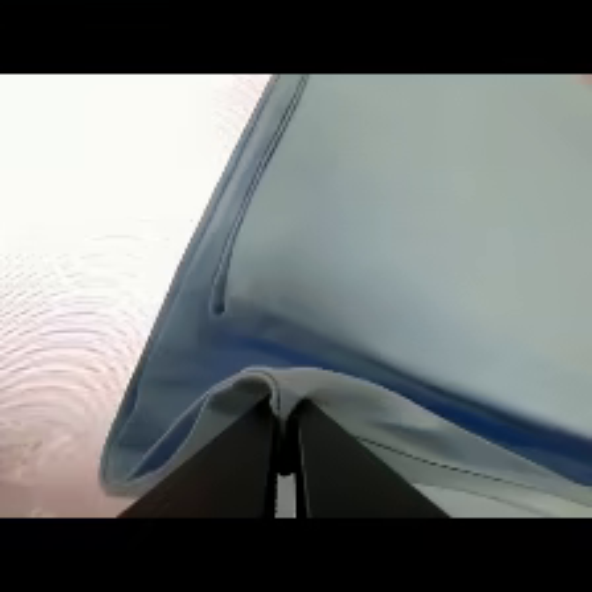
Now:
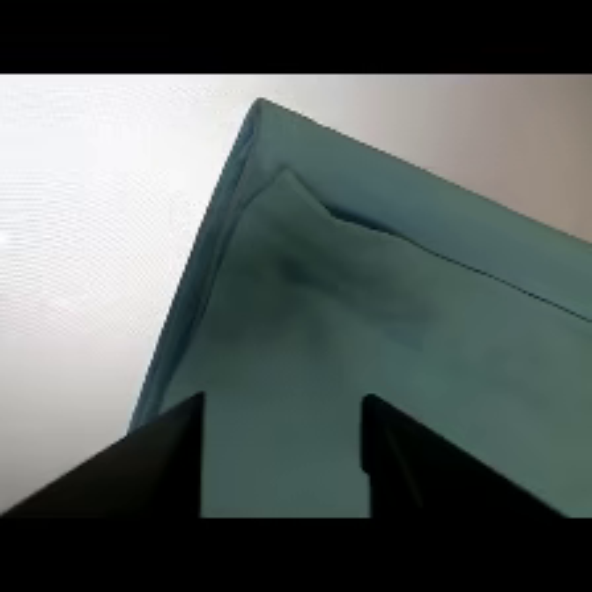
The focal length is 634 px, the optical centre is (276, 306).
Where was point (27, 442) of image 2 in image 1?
[64, 234]
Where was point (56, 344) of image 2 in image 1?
[122, 114]
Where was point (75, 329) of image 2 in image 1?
[146, 100]
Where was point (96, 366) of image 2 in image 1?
[161, 154]
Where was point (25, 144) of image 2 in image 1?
out of view
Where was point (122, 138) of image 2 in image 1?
out of view
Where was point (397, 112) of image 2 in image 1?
out of view
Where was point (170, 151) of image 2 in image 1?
out of view
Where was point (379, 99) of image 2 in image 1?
out of view
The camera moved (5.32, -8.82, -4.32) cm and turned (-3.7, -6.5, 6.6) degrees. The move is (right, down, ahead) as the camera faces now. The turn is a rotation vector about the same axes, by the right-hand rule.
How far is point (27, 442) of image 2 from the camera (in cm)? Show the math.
Match in image 1: (64, 234)
Lens distortion: small
Without the rotation = (64, 234) rotated by (3.7, 6.5, -6.6) degrees = (131, 215)
Shift in y = 215 - 442 = -227 px
Pixels from centre = 215 - 306 = -91 px
Depth = (focal length × move down - pixels from centre × move ahead) / shift = (634 × (-8.82) - (-91) × (-4.32)) / (-227) = (-5591.88 - 393.12) / (-227) = -5985 / (-227) = 26.4 cm
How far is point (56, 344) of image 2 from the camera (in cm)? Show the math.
Match in image 1: (122, 114)
Lens distortion: small
Without the rotation = (122, 114) rotated by (3.7, 6.5, -6.6) degrees = (171, 88)
Shift in y = 88 - 344 = -256 px
Pixels from centre = 88 - 306 = -218 px
Depth = (focal length × move down - pixels from centre × move ahead) / shift = (634 × (-8.82) - (-218) × (-4.32)) / (-256) = (-5591.88 - 941.76) / (-256) = -6533.64 / (-256) = 25.5 cm
